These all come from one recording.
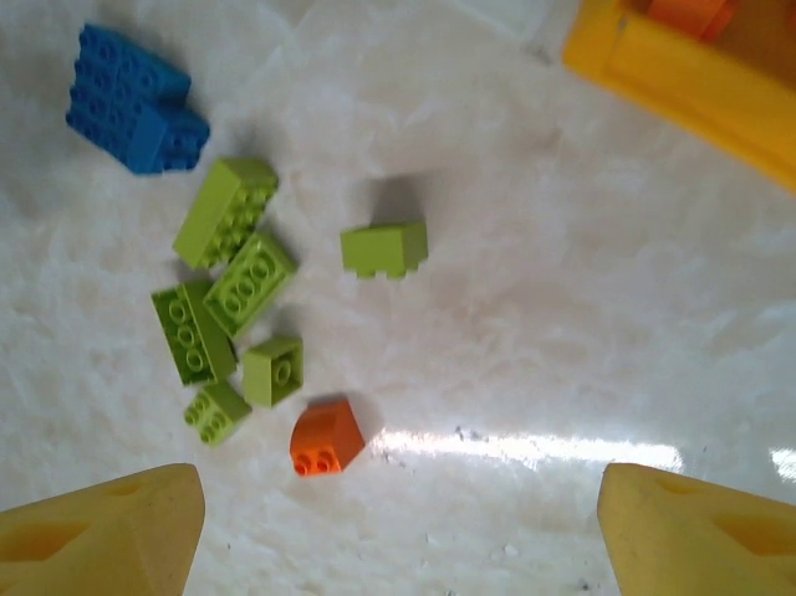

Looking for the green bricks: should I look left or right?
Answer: Left
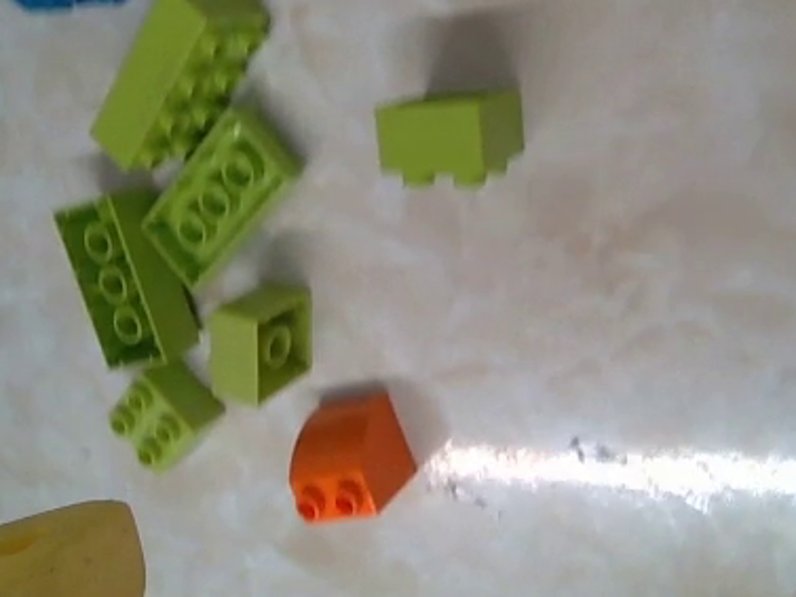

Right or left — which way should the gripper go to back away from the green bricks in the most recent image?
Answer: Right
